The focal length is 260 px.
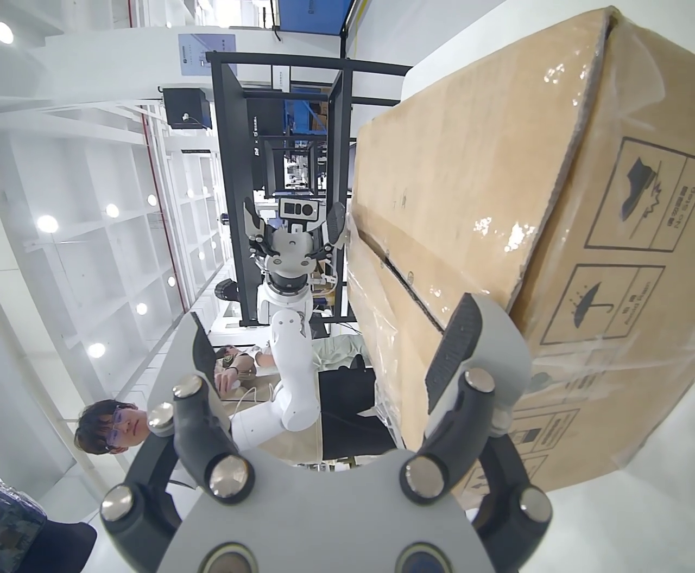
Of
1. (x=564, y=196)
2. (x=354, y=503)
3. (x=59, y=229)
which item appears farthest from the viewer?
(x=59, y=229)

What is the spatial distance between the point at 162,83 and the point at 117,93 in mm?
566

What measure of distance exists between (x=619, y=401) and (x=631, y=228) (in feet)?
0.36

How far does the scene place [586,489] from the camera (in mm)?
219

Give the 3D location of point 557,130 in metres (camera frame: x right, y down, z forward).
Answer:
(0.071, -0.053, 0.083)

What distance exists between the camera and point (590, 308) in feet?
0.34

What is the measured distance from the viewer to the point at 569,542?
0.23 metres

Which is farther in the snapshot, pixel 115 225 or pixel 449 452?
pixel 115 225

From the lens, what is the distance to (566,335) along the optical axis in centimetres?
10.6

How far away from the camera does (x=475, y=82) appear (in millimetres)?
107

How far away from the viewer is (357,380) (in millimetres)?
1062

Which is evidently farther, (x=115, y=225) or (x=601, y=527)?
(x=115, y=225)

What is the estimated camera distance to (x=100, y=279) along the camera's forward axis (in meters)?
3.73

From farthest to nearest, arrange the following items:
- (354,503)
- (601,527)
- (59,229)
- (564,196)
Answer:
(59,229) > (601,527) > (564,196) > (354,503)

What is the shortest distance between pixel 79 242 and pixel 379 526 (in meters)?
5.00

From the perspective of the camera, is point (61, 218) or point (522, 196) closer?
point (522, 196)

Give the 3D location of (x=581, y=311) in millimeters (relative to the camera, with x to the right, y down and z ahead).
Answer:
(95, 10, 102)

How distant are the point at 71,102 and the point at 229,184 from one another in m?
3.98

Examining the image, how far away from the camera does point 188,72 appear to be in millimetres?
2764

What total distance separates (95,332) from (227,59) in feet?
15.23

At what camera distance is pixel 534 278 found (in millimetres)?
98

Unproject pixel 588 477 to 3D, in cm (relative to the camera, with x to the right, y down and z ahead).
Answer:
(17.7, 13.8, 17.7)

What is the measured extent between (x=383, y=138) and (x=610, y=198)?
0.20 meters
